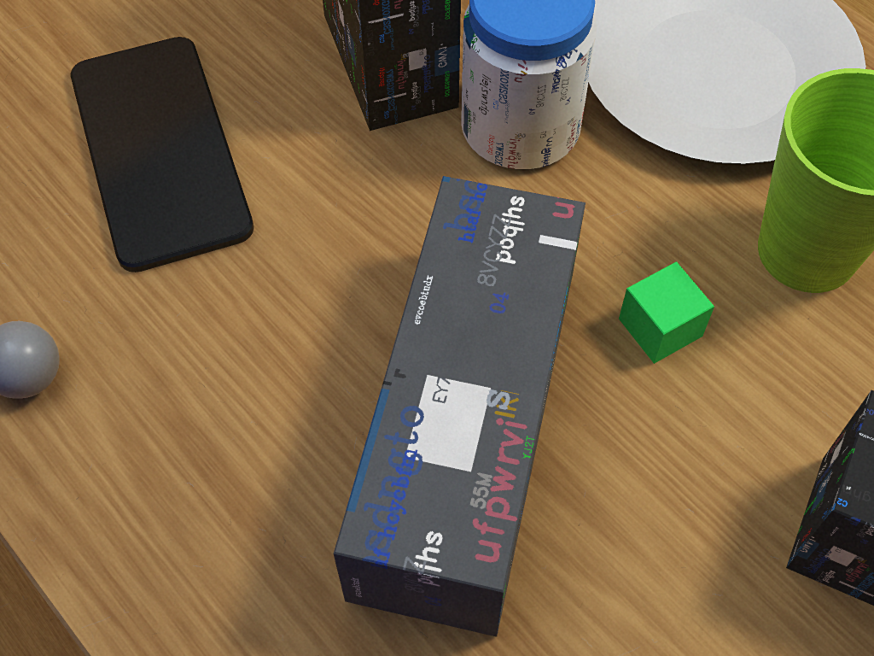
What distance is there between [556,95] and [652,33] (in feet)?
0.465

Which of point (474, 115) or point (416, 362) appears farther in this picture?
point (474, 115)

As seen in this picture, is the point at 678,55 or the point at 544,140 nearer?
the point at 544,140

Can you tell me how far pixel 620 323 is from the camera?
2.052 feet

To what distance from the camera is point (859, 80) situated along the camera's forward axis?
22.81 inches

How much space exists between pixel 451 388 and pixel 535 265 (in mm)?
79

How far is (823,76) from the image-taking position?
0.575 m

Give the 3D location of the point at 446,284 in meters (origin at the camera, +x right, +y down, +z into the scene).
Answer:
(0.005, -0.021, 0.555)

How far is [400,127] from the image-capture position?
694 millimetres

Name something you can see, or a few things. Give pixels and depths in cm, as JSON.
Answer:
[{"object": "phone", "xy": [160, 155], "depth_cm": 67.4}, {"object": "plate", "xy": [714, 68], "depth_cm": 71.1}]

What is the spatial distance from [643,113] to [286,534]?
323 mm

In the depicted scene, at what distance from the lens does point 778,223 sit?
23.67 inches

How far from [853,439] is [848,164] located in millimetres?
180

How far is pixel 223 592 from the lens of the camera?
0.552 m

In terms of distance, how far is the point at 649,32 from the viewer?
72.7cm

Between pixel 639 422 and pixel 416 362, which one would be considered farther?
pixel 639 422

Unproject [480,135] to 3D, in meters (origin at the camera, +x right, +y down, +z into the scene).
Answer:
(0.025, -0.110, 0.660)

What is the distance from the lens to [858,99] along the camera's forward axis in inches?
23.18
